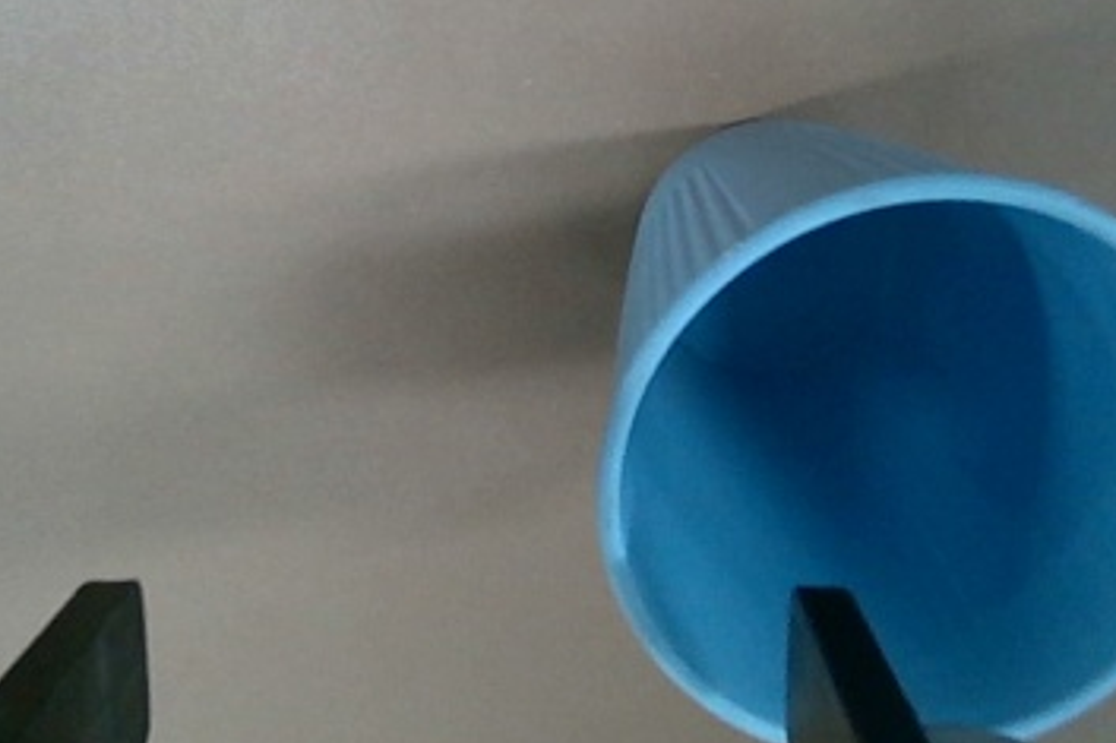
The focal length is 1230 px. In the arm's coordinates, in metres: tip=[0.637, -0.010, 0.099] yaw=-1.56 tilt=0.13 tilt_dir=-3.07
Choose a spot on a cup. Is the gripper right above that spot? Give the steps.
Cup: pixel (921, 384)
Going straight down, the gripper lands at: (488, 400)
Offset right in the picture ≈ 0.083 m
Offset up in the picture ≈ 0.011 m
Picture right, in the arm's axes = (cos(yaw), sin(yaw)) = (cos(-1.56), sin(-1.56)) = (0.011, -1.000)
Picture up, in the arm's axes = (-sin(yaw), cos(yaw)) = (1.000, 0.011)
Move = offset right × picture right + offset up × picture up = 0.083 × (0.011, -1.000) + 0.011 × (1.000, 0.011) = (0.012, -0.083) m
New position = tip + move = (0.637, -0.010) + (0.012, -0.083) = (0.649, -0.093) m
Length of the move = √(0.012² + (-0.083)²) = 0.084 m
Lined up (within 0.02 m)? 0.084 ≥ 0.02, so no
